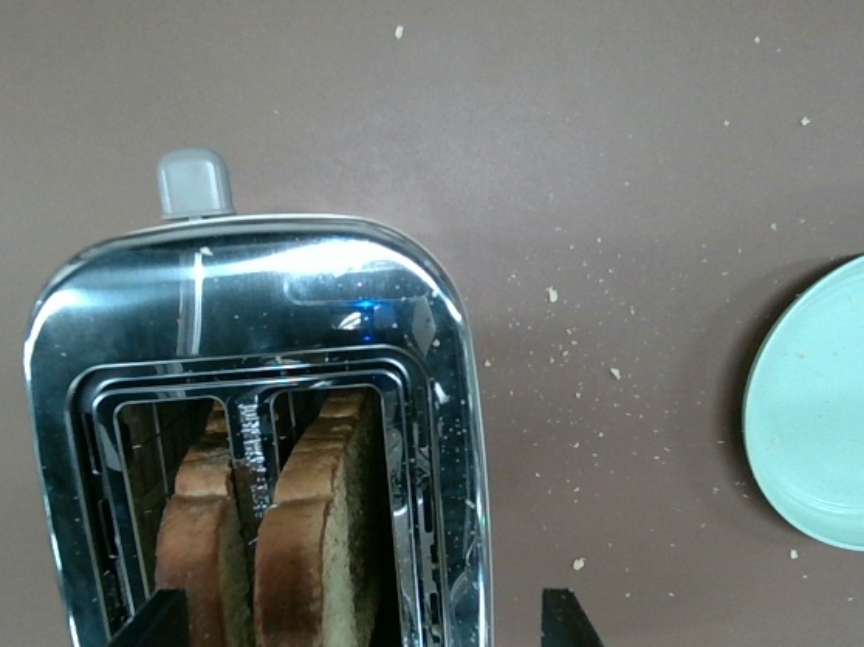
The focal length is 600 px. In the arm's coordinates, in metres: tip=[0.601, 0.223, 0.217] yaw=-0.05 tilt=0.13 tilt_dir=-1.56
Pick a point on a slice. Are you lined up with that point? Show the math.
Slice: pixel (322, 534)
Where the gripper would land: (375, 503)
Error right in the picture ≈ -0.013 m
Error up in the picture ≈ 0.014 m, ignoring height (the point only appears below the landing spot because of the viewpoint)
Picture right, in the arm's axes = (cos(yaw), sin(yaw)) = (cos(-0.05), sin(-0.05)) = (0.999, -0.050)
Picture up, in the arm's axes = (-sin(yaw), cos(yaw)) = (0.050, 0.999)
Move = error right · picture right + error up · picture up = -0.013 · (0.999, -0.050) + 0.014 · (0.050, 0.999) = (-0.012, 0.015) m
Goal = tip + move = (0.601, 0.223) + (-0.012, 0.015) = (0.589, 0.238) m
Length of the move = √((-0.012)² + 0.015²) = 0.019 m
Lined up (within 0.02 m)? 0.019 < 0.02, so yes
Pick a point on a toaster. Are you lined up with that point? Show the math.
Toaster: pixel (246, 314)
Where the gripper would land: (375, 503)
Error right in the picture ≈ -0.037 m
Error up in the picture ≈ 0.075 m
Picture right, in the arm's axes = (cos(yaw), sin(yaw)) = (cos(-0.05), sin(-0.05)) = (0.999, -0.050)
Picture up, in the arm's axes = (-sin(yaw), cos(yaw)) = (0.050, 0.999)
Move = error right · picture right + error up · picture up = -0.037 · (0.999, -0.050) + 0.075 · (0.050, 0.999) = (-0.033, 0.077) m
Goal = tip + move = (0.601, 0.223) + (-0.033, 0.077) = (0.568, 0.300) m
Length of the move = √((-0.033)² + 0.077²) = 0.084 m
Lined up (within 0.02 m)? 0.084 ≥ 0.02, so no
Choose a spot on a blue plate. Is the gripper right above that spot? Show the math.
Blue plate: pixel (821, 387)
Where the gripper would land: (375, 503)
Error right in the picture ≈ 0.282 m
Error up in the picture ≈ -0.001 m
Picture right, in the arm's axes = (cos(yaw), sin(yaw)) = (cos(-0.05), sin(-0.05)) = (0.999, -0.050)
Picture up, in the arm's axes = (-sin(yaw), cos(yaw)) = (0.050, 0.999)
Move = error right · picture right + error up · picture up = 0.282 · (0.999, -0.050) + (-0.001) · (0.050, 0.999) = (0.282, -0.015) m
Goal = tip + move = (0.601, 0.223) + (0.282, -0.015) = (0.883, 0.208) m
Length of the move = √(0.282² + (-0.015)²) = 0.282 m
Lined up (within 0.02 m)? 0.282 ≥ 0.02, so no
